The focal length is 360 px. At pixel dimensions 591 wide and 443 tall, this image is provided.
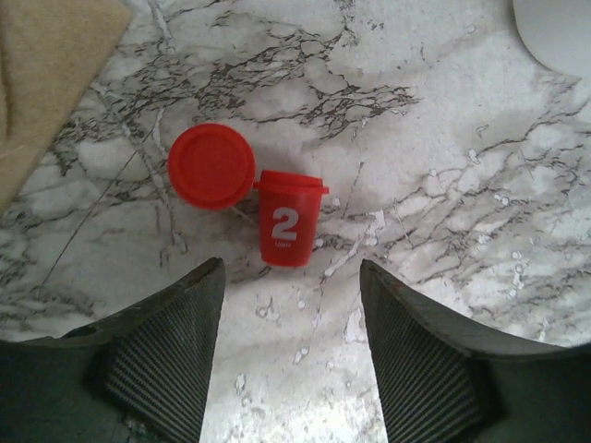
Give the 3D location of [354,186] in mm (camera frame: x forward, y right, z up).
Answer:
(198, 32, 20)

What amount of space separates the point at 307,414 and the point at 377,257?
92 millimetres

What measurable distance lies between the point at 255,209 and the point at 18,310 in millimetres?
125

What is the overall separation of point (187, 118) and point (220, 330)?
11.1 cm

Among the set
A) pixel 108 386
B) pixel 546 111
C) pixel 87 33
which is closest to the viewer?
pixel 108 386

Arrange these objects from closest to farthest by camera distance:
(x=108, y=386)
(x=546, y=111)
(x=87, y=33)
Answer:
(x=108, y=386), (x=87, y=33), (x=546, y=111)

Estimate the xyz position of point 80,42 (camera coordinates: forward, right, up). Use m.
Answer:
(0.172, -0.103, 0.087)

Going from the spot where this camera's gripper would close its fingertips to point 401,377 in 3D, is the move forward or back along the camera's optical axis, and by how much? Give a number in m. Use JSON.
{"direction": "back", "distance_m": 0.060}

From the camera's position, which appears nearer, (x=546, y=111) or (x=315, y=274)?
(x=315, y=274)

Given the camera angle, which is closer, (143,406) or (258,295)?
(143,406)

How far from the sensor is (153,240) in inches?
7.23

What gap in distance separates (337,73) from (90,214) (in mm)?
149

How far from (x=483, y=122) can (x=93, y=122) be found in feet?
0.70

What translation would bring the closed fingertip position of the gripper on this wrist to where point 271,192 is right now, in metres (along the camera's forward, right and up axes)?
(0.012, -0.004, 0.032)

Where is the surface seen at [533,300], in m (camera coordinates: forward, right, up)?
(0.210, 0.140, -0.045)

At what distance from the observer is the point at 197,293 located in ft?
0.36

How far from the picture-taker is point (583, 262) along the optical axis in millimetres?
215

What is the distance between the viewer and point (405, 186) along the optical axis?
0.20 m

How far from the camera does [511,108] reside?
21.1cm

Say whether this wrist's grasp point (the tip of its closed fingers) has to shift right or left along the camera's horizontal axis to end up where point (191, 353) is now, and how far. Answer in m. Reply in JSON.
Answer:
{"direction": "left", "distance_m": 0.024}

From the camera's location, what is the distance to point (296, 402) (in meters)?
0.19

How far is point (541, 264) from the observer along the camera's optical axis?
0.693 feet

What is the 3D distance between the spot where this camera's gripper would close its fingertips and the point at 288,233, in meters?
0.02

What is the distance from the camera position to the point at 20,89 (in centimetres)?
16.7

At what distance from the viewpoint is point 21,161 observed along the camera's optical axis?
16.9 centimetres

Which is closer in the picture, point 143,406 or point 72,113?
point 143,406

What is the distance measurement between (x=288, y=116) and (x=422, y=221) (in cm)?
9.4
